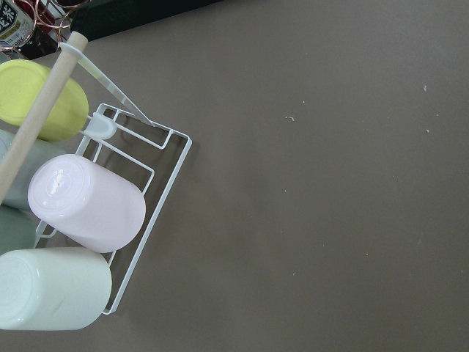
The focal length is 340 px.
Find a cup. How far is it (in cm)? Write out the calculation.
Position in the image: (91, 204)
Endpoints: (35, 174), (138, 231)
Size in the image = √((138 - 35)² + (231 - 174)²) = 118 px
Physical size ≈ 10.0 cm
Distance = focal length · physical size / size in the image = 340 · 10.0 / 118 = 28.8 cm
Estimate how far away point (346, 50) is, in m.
0.435
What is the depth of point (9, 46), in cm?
47.8
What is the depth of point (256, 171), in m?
0.415
